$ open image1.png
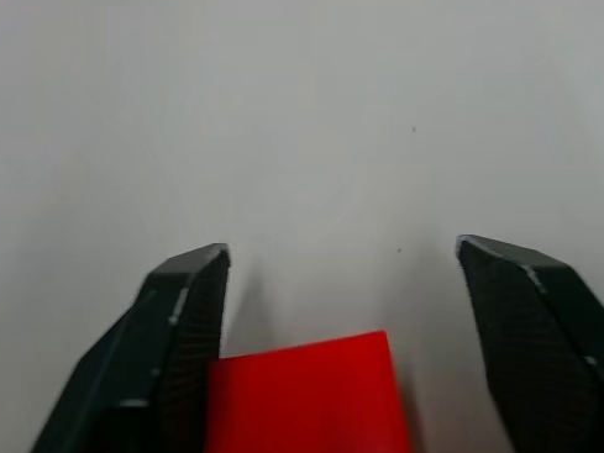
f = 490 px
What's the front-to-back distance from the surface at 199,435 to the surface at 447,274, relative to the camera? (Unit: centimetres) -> Around 3.1 cm
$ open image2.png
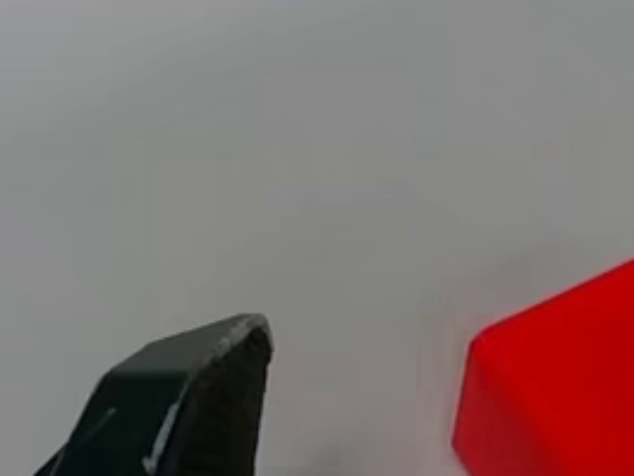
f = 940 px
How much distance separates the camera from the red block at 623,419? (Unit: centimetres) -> Around 9.6 cm
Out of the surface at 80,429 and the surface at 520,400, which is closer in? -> The surface at 80,429
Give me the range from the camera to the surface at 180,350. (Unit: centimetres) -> Around 8.6 cm
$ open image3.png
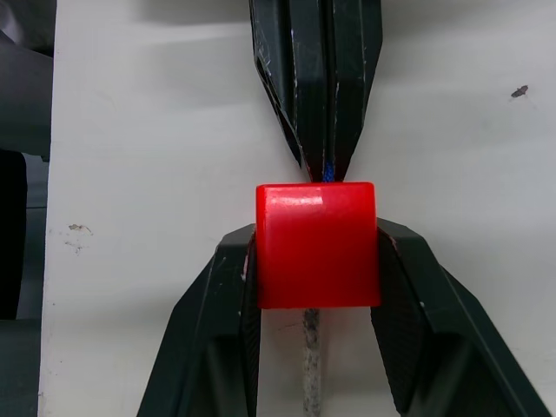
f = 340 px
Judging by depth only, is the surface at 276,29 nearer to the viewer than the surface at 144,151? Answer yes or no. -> Yes
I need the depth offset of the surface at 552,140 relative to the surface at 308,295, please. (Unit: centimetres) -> Around 3.7 cm
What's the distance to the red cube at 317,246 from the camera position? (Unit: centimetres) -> Around 7.9 cm
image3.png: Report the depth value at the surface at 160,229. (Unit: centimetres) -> Around 10.6 cm
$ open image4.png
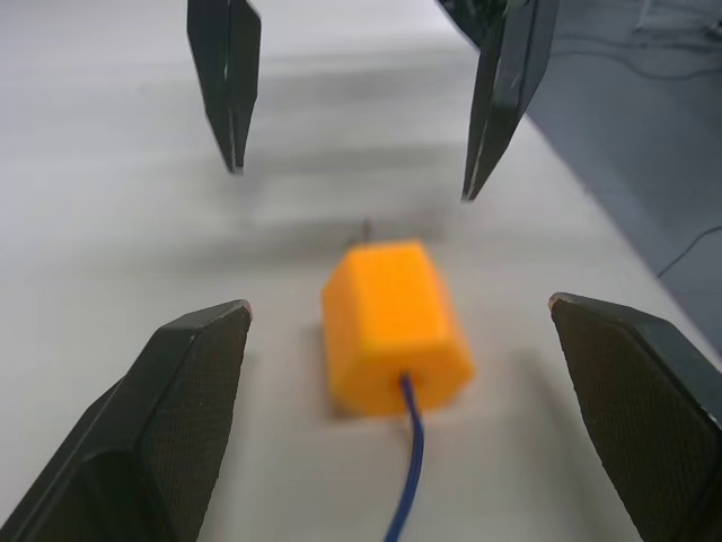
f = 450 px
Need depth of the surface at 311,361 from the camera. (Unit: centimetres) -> Around 11.5 cm
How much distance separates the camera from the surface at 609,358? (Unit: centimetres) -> Around 7.7 cm
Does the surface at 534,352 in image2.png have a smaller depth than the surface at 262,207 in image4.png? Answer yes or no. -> Yes
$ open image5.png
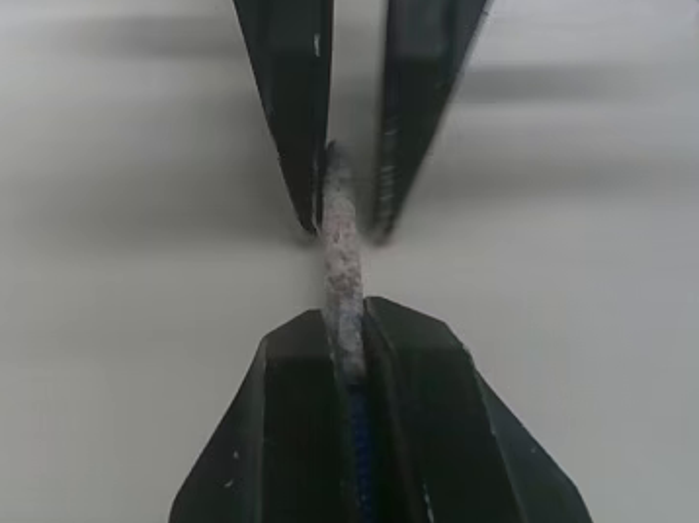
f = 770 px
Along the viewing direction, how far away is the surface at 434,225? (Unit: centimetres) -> Around 12.7 cm
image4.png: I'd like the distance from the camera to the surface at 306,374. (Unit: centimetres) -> Around 11.3 cm
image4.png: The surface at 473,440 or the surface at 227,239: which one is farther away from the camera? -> The surface at 227,239
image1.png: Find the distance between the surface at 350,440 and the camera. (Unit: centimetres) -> Around 6.7 cm
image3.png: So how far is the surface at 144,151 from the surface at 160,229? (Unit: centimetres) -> Around 2.7 cm
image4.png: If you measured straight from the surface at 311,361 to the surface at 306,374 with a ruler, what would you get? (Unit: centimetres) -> Around 0.4 cm
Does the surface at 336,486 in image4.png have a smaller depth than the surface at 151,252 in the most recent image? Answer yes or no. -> Yes
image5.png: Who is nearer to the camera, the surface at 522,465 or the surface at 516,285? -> The surface at 522,465
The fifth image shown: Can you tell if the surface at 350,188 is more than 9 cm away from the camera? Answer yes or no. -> Yes
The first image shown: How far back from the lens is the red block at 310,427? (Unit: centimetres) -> Around 6.8 cm
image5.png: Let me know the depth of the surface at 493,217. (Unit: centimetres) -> Around 12.9 cm
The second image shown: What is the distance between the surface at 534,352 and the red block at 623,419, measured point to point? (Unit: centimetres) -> Around 1.2 cm
